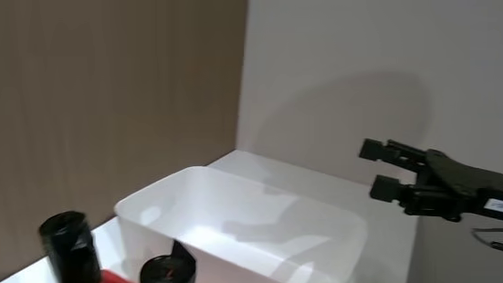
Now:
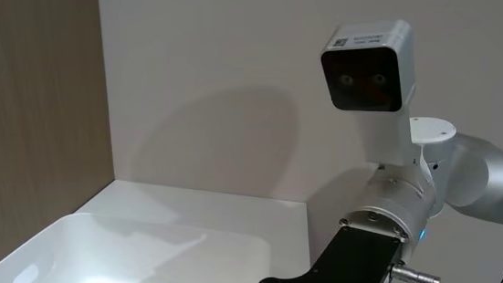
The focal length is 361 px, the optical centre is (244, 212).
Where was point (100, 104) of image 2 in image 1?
[235, 78]
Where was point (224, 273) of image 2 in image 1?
[318, 245]
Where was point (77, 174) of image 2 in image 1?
[205, 138]
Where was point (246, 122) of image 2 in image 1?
[371, 108]
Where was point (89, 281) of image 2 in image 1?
[199, 228]
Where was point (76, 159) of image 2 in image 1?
[206, 124]
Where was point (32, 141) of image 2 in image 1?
[174, 103]
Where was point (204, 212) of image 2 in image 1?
[311, 190]
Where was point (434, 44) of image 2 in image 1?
out of view
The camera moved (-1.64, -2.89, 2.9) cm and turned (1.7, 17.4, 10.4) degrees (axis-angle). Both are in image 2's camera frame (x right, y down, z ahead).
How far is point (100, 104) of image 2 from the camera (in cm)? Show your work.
In image 1: (235, 78)
Lens distortion: small
Without the rotation = (235, 78) rotated by (-1.7, -17.4, -10.4) degrees = (97, 96)
Parallax in y = 96 - 104 = -8 px, too small to triangulate
Estimated depth ≈ 81.6 cm
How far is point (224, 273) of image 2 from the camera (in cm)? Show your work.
In image 1: (318, 245)
Lens distortion: small
Without the rotation = (318, 245) rotated by (-1.7, -17.4, -10.4) degrees = (214, 251)
Parallax in y = 251 - 273 = -22 px
Pixels from centre = 251 - 212 = 39 px
Depth = (focal length * move down - pixels from centre * move ahead) / parallax = (361 * (-2.89) - 39 * 2.9) / (-22) = (-1043.29 - 113.1) / (-22) = -1156.39 / (-22) = 52.6 cm
